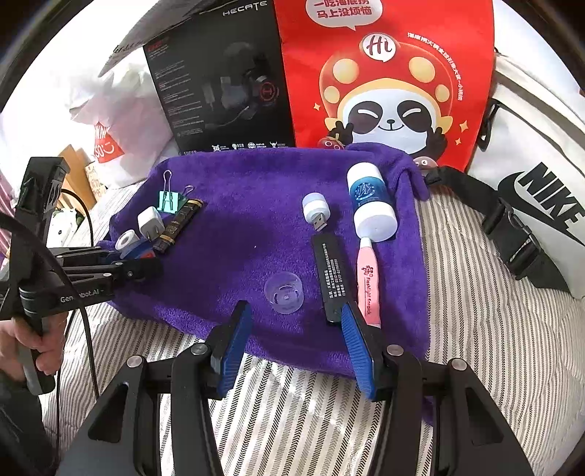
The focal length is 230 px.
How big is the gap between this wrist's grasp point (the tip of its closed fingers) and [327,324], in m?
0.033

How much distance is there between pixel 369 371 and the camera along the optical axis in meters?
0.068

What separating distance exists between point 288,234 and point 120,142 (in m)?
0.313

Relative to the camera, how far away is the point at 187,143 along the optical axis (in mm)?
311

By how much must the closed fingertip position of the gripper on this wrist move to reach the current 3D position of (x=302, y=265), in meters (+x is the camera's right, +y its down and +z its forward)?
(0.003, -0.023, 0.054)

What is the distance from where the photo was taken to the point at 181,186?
0.279 m

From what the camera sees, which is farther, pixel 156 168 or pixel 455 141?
pixel 156 168

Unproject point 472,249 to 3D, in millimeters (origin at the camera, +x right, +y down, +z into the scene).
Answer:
(177, 0, 176)

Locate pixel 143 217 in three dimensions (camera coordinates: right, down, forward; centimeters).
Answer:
(-17.9, -3.7, 21.7)

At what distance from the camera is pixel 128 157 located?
27.4 cm

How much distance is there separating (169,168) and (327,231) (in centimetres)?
25.3

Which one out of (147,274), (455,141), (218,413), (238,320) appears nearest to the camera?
(238,320)

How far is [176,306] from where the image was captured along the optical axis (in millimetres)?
173

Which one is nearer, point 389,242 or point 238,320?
point 238,320

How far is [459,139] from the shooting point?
0.615ft

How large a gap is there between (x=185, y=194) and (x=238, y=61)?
0.187m

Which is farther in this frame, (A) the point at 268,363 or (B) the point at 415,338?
(A) the point at 268,363

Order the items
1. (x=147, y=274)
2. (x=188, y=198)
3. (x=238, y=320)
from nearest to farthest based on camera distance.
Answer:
(x=238, y=320), (x=147, y=274), (x=188, y=198)

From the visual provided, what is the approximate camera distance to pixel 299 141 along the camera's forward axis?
25.9 cm

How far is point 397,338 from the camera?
0.119 metres

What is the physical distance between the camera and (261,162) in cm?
25.2

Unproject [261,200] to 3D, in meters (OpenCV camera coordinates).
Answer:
(-0.038, -0.052, 0.237)

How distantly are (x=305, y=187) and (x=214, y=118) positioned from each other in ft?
0.580

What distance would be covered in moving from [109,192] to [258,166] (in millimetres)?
375

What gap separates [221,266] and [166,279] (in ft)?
0.202

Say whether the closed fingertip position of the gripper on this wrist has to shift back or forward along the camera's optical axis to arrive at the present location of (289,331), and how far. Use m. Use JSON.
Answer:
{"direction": "forward", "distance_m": 0.023}

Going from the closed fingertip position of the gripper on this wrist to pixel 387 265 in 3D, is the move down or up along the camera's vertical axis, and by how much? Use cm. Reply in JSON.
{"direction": "up", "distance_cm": 2.3}
